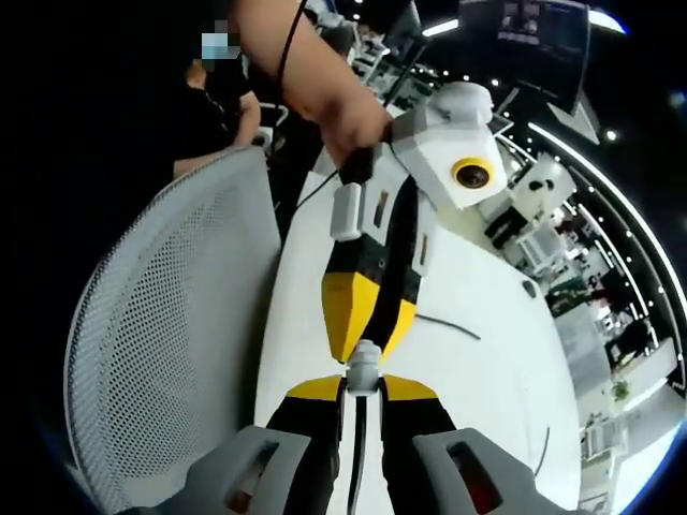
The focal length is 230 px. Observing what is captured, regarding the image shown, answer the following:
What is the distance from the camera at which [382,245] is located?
12.7 centimetres

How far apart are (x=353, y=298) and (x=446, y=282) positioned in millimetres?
433

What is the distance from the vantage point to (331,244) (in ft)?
1.305

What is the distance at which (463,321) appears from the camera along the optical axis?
1.435 ft

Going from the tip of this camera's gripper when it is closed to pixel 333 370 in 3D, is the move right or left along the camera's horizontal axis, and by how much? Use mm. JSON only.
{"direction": "left", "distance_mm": 30}

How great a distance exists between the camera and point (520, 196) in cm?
262.1

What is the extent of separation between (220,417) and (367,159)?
0.905 feet

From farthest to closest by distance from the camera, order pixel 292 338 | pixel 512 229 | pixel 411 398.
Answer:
pixel 512 229, pixel 292 338, pixel 411 398

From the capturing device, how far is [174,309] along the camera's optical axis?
0.484 feet

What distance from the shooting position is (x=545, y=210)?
2.321m

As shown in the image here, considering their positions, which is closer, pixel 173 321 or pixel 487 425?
pixel 173 321

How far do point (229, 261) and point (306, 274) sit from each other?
0.130 metres

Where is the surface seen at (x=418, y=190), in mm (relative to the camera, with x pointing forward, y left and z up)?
(159, -48, 58)

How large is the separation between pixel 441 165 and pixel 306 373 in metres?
0.252

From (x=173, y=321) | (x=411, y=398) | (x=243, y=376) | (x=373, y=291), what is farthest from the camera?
(x=243, y=376)

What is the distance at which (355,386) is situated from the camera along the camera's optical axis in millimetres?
111

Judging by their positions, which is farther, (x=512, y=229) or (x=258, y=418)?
(x=512, y=229)

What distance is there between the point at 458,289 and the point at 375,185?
1.494 ft

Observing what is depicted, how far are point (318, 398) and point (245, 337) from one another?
0.665 ft

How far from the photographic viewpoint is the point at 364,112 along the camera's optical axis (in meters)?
0.142

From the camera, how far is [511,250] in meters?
2.801

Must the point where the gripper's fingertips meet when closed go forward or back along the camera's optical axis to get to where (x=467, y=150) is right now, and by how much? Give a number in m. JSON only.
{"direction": "back", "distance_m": 0.018}

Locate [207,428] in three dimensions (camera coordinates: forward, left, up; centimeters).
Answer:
(15.0, 14.8, -16.3)

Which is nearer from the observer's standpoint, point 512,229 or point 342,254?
point 342,254

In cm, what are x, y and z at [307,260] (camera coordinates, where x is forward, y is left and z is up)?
(35.2, 7.3, 1.1)

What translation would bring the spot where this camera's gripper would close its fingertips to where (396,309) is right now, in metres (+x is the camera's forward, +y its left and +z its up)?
(0.014, -0.023, 0.035)

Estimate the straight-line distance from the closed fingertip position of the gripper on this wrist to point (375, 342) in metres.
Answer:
0.020
